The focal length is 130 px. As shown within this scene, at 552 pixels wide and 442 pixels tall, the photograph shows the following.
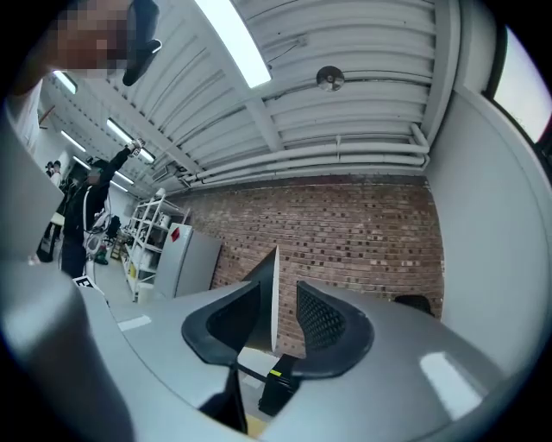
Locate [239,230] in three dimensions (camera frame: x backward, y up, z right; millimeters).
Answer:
(-1780, -163, -534)

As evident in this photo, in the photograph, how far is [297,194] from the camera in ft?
5.404

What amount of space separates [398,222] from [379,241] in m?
0.309

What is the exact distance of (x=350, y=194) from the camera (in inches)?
54.08

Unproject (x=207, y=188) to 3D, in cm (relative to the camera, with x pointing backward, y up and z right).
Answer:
(-260.9, 65.3, -152.9)

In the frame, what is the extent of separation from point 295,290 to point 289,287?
71mm

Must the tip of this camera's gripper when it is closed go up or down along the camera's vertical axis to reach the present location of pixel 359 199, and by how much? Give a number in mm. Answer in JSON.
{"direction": "up", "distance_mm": 262}

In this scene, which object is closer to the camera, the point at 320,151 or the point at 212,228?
the point at 320,151

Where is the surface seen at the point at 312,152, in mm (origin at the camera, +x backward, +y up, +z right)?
(-1274, 704, 376)

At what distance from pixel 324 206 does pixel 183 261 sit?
169.2 centimetres

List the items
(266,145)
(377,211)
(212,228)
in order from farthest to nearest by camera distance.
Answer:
(212,228), (266,145), (377,211)

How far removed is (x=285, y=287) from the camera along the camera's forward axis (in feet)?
4.090

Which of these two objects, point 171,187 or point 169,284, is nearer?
point 169,284

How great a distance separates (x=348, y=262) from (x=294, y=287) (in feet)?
1.887

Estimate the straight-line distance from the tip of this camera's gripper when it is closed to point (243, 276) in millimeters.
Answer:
1561

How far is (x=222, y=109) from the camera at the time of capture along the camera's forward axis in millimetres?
1295

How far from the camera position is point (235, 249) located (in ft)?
5.471

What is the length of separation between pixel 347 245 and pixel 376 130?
1402 millimetres

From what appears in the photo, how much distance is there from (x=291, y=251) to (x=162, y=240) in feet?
10.538

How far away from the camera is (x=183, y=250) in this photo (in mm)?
1201

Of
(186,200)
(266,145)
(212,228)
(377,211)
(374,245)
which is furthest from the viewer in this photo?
(186,200)

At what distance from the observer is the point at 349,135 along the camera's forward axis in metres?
1.339

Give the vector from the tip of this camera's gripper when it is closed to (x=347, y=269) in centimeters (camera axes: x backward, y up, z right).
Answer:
(-98.8, -43.1, 66.5)

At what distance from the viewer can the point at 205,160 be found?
2.306 meters

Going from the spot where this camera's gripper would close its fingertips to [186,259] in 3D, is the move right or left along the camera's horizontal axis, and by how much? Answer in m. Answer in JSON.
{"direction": "left", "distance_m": 0.991}

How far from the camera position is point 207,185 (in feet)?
8.199

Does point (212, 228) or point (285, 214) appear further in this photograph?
point (212, 228)
